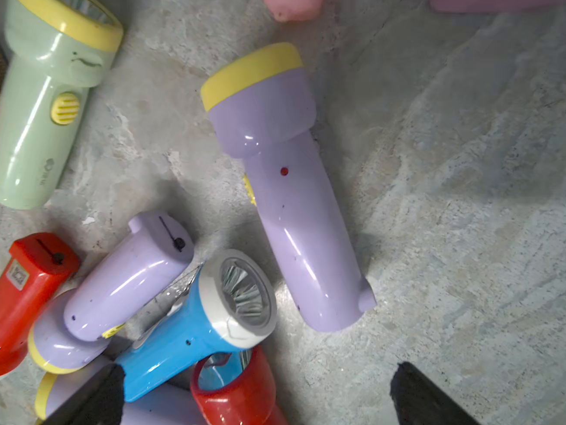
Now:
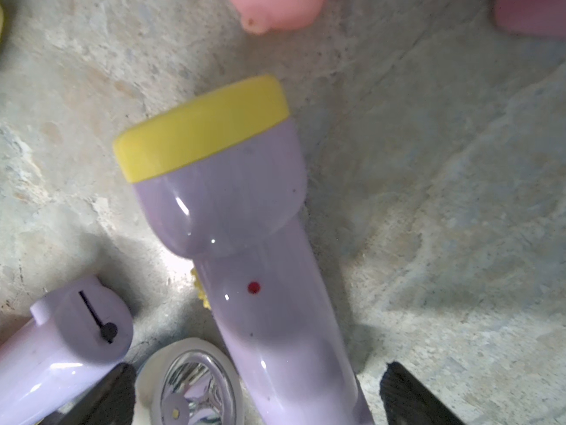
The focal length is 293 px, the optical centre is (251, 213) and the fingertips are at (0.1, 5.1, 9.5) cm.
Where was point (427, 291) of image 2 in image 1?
[409, 200]
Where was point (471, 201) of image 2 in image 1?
[432, 128]
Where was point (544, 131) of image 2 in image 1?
[474, 74]
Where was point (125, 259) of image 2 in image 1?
[188, 197]
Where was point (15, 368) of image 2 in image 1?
[118, 263]
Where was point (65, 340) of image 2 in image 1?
[154, 241]
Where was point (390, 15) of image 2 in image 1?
[366, 9]
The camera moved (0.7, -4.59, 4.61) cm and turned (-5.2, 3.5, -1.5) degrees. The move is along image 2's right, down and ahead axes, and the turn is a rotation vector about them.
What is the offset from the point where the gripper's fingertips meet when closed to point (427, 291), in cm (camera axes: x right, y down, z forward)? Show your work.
Same point in image 1: (409, 200)
Lens distortion: small
Without the rotation = (409, 200) rotated by (5.2, -3.5, 1.5) degrees = (388, 178)
Parallax in y = 178 - 291 = -113 px
Pixels from centre = 178 - 213 = -35 px
Depth = (focal length × move down - pixels from centre × move ahead) / parallax = (293 × (-4.59) - (-35) × 4.61) / (-113) = (-1344.87 - (-161.35)) / (-113) = -1183.52 / (-113) = 10.5 cm
Right of the camera ≈ 6.4 cm
Down from the camera ≈ 2.6 cm
Offset = (right, down, depth) - fingertips = (6.4, 2.6, 10.5) - (0.1, 5.1, 9.5) = (6.3, -2.5, 1.0) cm
If I closed now, would that point be between the fingertips? no
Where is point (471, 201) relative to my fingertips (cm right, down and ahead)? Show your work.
Same point in image 1: (432, 128)
Lens distortion: small
Without the rotation = (432, 128) rotated by (5.2, -3.5, 1.5) degrees = (415, 107)
Parallax in y = 107 - 201 = -94 px
Pixels from centre = 107 - 213 = -106 px
Depth = (focal length × move down - pixels from centre × move ahead) / parallax = (293 × (-4.59) - (-106) × 4.61) / (-94) = (-1344.87 - (-488.66)) / (-94) = -856.21 / (-94) = 9.1 cm
Right of the camera = (x - centre x) × depth / focal length = (471 - 251) × 9.1 / 293 = 6.8 cm
Down from the camera = (y - centre y) × depth / focal length = (201 - 213) × 9.1 / 293 = -0.4 cm
Offset = (right, down, depth) - fingertips = (6.8, -0.4, 9.1) - (0.1, 5.1, 9.5) = (6.7, -5.5, -0.4) cm
If I closed now, would that point be between the fingertips? no
